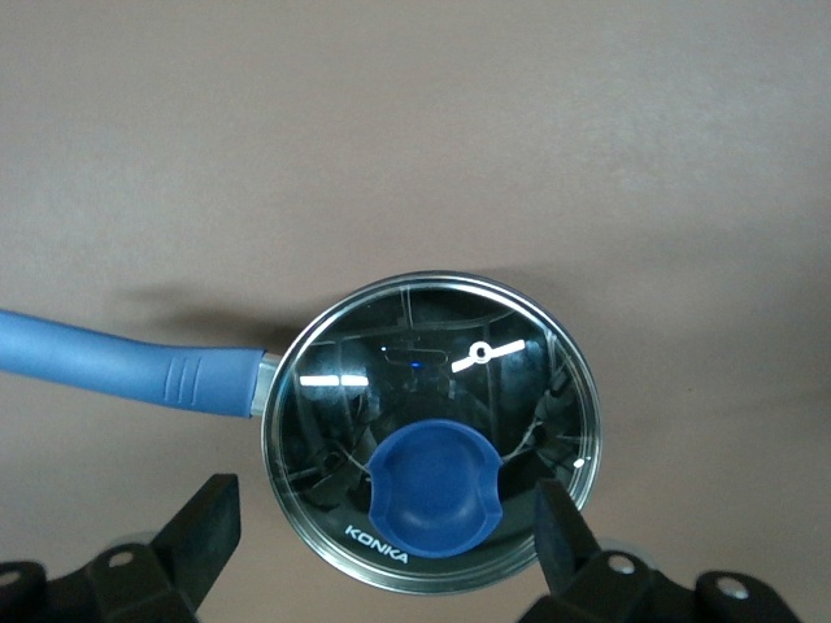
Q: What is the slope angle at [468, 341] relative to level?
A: 11 degrees
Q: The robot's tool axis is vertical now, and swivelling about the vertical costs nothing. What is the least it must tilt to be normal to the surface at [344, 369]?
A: 18 degrees
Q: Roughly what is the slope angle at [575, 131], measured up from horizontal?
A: 0 degrees
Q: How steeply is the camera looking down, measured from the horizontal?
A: 81 degrees
